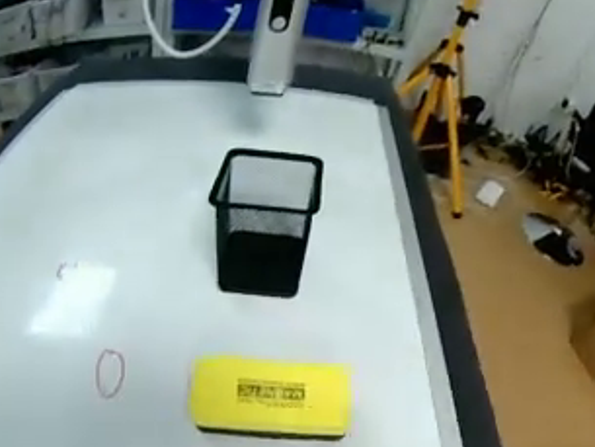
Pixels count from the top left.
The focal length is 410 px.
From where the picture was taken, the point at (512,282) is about one hundred fifty-three centimetres away.
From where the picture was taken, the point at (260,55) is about forty-two centimetres away.
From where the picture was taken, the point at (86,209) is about forty-two centimetres away.
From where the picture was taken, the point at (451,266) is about forty-one centimetres away.
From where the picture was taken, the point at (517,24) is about two hundred ten centimetres away.
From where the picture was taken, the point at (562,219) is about one hundred ninety-seven centimetres away.
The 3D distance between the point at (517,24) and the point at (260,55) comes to two hundred forty centimetres.
